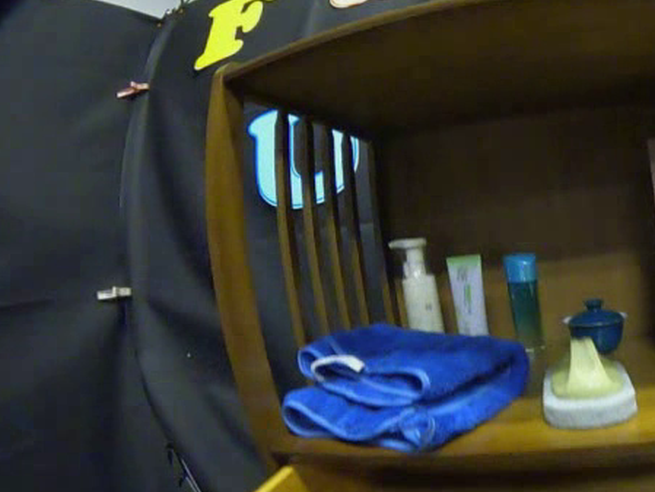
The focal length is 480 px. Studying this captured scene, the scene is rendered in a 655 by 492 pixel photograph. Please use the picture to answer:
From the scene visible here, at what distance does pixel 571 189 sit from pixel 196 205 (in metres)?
1.038

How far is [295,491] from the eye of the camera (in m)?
0.368

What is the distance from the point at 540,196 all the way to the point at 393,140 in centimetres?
24.8

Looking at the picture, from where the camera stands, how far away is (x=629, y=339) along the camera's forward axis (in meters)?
0.488

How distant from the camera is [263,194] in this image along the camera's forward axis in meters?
1.193

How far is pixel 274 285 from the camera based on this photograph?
1157mm

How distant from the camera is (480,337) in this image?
42.1 centimetres

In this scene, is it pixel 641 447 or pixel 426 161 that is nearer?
pixel 641 447

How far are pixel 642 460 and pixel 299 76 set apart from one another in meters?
0.562

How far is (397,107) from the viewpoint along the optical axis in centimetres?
57.5

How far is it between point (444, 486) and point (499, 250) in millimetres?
364

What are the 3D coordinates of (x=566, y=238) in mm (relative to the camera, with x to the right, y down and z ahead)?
(311, -17, 574)

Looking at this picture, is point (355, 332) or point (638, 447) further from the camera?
point (355, 332)

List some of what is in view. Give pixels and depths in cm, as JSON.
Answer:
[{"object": "small blue lidded pot", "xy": [594, 323], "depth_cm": 44.1}, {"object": "folded blue towel", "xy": [403, 386], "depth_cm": 36.1}, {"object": "teal bottle", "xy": [524, 298], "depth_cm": 51.5}, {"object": "pump bottle", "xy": [417, 285], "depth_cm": 58.4}]

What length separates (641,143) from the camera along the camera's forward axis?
0.528 meters

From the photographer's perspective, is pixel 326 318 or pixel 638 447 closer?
pixel 638 447

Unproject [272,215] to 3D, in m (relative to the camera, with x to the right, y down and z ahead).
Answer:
(-0.141, -0.086, 1.172)

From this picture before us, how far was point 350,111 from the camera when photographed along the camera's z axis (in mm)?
574
